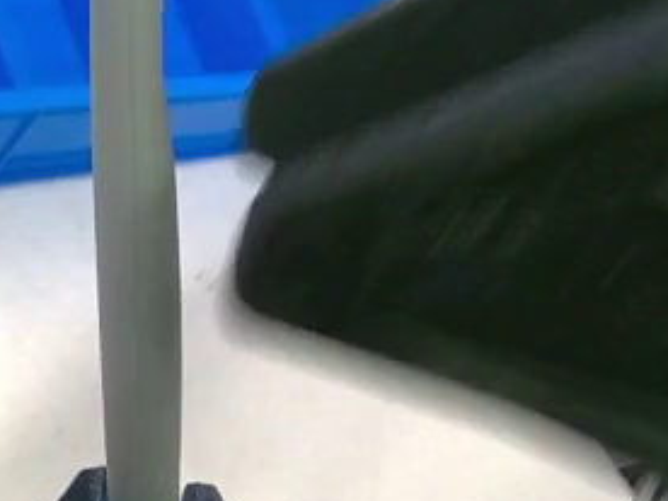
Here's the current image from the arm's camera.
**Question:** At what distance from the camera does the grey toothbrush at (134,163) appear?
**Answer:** 10.1 cm

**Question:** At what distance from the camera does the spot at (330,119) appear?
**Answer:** 12.4 cm

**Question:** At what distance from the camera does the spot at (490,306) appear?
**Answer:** 8.4 cm

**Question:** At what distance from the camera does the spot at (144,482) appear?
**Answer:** 10.9 cm

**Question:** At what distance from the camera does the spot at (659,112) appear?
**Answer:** 7.9 cm

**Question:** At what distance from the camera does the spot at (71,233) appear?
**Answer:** 48.1 cm

